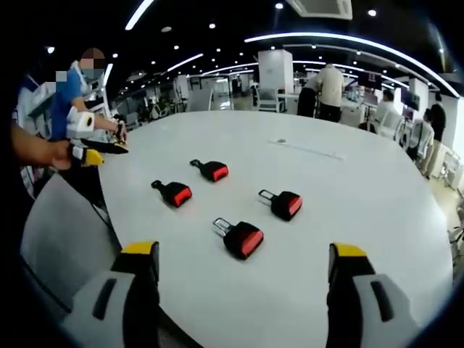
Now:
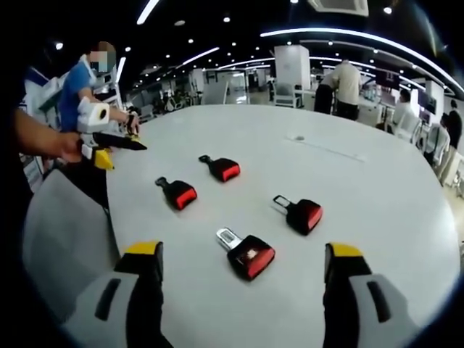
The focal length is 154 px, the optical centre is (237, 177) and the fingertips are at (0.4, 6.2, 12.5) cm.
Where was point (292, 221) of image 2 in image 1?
[276, 210]
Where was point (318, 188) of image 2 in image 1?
[298, 183]
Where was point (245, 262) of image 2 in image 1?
[239, 244]
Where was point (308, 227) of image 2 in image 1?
[290, 213]
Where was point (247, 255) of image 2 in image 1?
[240, 238]
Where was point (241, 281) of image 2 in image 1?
[236, 260]
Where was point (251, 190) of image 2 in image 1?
[239, 187]
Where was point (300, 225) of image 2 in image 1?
[282, 212]
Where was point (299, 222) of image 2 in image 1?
[281, 210]
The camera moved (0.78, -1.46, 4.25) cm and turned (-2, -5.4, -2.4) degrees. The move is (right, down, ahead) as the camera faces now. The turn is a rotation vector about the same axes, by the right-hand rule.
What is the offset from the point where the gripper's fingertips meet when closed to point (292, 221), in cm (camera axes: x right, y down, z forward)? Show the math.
Same point in image 1: (276, 210)
Lens distortion: too large to triangulate
Estimated depth ≈ 21.7 cm
Right of the camera ≈ 8.4 cm
Down from the camera ≈ 6.7 cm
Offset = (right, down, depth) − fingertips = (8.4, 6.7, 21.7) − (0.4, 6.2, 12.5) = (8.0, 0.5, 9.2) cm
Between the fingers? no
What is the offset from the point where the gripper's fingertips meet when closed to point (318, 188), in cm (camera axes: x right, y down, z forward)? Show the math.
Same point in image 1: (298, 183)
Lens distortion: small
Corrected for the turn = (298, 183) rotated by (2, 5.4, 2.4) degrees = (315, 181)
Disparity in y = 181 − 188 = -7 px, too small to triangulate
Estimated depth ≈ 28.7 cm
Right of the camera ≈ 16.8 cm
Down from the camera ≈ 2.4 cm
Offset = (right, down, depth) − fingertips = (16.8, 2.4, 28.7) − (0.4, 6.2, 12.5) = (16.4, -3.8, 16.2) cm
Between the fingers? no
